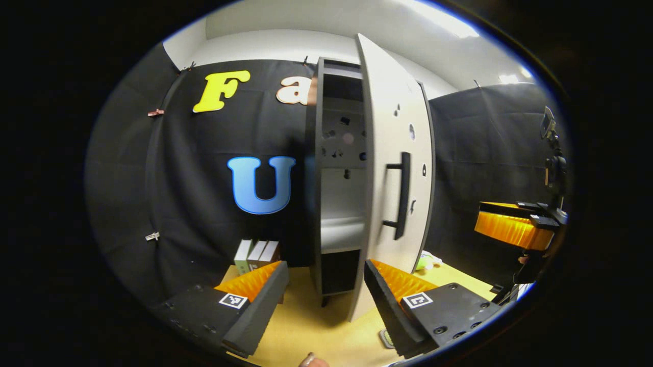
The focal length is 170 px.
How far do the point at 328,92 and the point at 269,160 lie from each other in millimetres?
451

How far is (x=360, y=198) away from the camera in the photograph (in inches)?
28.50

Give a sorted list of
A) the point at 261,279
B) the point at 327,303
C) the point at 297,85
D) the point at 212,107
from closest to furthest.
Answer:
the point at 261,279
the point at 327,303
the point at 212,107
the point at 297,85

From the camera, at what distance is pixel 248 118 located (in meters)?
0.687

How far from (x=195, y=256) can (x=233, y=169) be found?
595 mm

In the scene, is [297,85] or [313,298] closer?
[313,298]

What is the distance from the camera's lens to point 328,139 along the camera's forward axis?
68.4 cm

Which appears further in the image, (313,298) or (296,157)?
(296,157)

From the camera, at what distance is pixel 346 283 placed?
0.464m

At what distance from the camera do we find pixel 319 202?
38.1 cm

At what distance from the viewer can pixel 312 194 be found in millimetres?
413

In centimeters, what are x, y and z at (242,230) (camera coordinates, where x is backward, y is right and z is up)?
(-72.1, -41.8, -25.8)

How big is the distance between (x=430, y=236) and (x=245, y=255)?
124.1cm

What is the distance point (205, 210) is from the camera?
0.640m

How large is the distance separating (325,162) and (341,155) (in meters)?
0.082

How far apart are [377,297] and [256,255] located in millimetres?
457

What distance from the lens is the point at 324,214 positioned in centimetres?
68.7

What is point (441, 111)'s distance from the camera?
3.084 feet

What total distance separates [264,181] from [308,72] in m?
0.796

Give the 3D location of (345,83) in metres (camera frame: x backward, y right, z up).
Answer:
(-0.461, 0.073, 0.403)

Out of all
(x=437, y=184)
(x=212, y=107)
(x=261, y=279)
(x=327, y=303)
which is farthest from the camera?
(x=437, y=184)

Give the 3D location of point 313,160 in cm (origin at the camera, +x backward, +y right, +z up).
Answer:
(-40.0, -2.8, 7.0)

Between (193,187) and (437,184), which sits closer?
(193,187)
